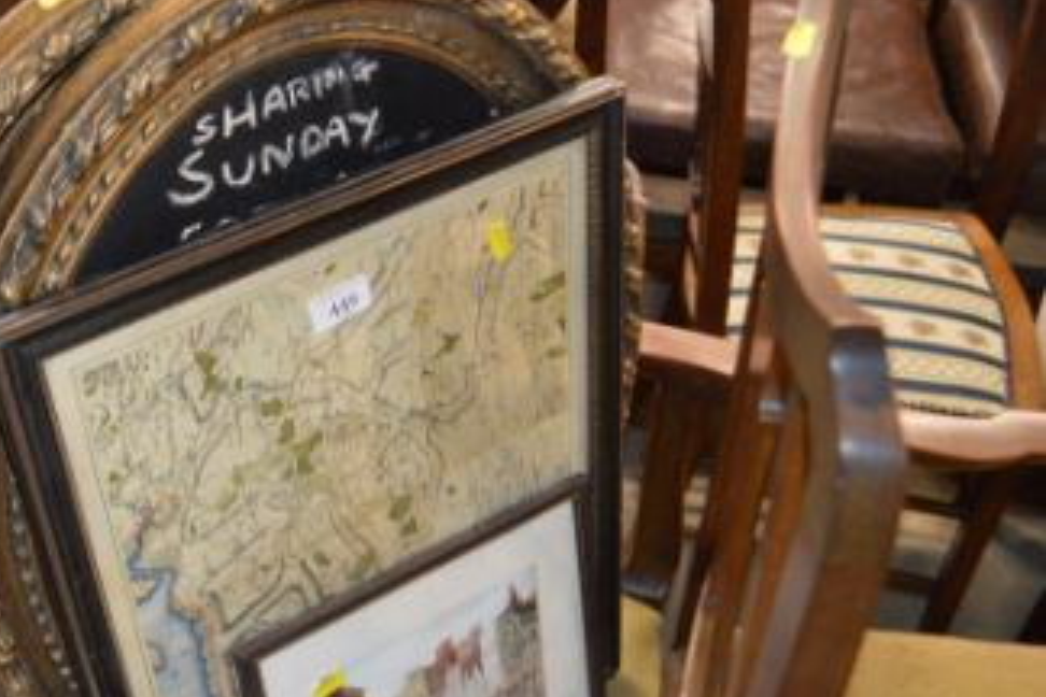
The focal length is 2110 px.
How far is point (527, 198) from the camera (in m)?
1.42
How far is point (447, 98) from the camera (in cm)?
138.6
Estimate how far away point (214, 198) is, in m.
1.32
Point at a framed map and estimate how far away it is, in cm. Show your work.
Location: (311, 424)
Endpoints: (72, 650), (615, 146)
Span in the image = √((615 - 72)² + (650 - 146)²) = 741 px
Actual span ≈ 49.7 cm
Distance = focal length × actual span / span in the image = 2110 × 49.7 / 741 = 141.5 cm
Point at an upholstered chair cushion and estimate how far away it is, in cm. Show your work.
Location: (873, 75)
Endpoints: (611, 20), (957, 130)
Span in the image = √((957 - 611)² + (130 - 20)²) = 363 px
Actual span ≈ 43.9 cm
Distance = focal length × actual span / span in the image = 2110 × 43.9 / 363 = 255.2 cm
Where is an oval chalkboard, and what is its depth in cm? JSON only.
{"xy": [140, 195], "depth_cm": 128.2}
